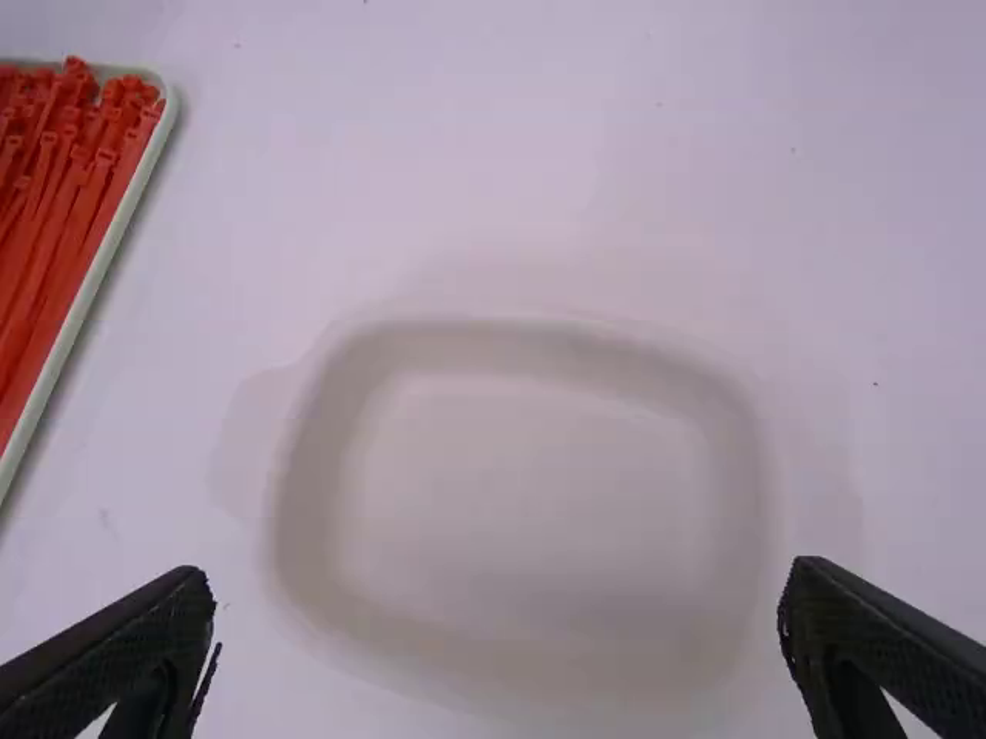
Operator: How far ahead along the tool axis is the pale green tray at (46, 381) from the TCP?
Robot: ~19.2 cm
Operator: Which way is the pale green tray at (46, 381) from the gripper, left or right?
Robot: left
